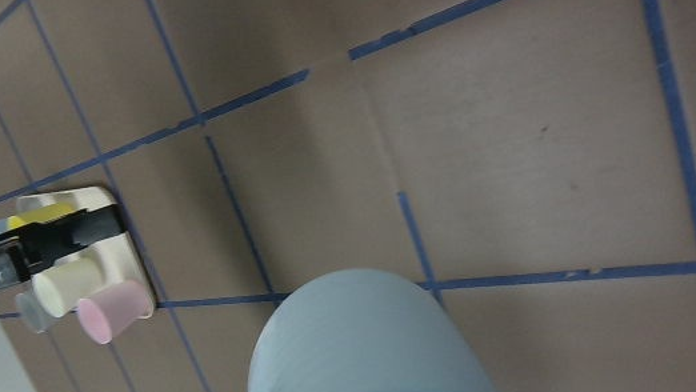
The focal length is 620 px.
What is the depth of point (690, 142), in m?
0.442
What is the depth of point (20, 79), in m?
0.923
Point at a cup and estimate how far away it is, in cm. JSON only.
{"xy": [106, 314], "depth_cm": 90.4}
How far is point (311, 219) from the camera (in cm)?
69.8
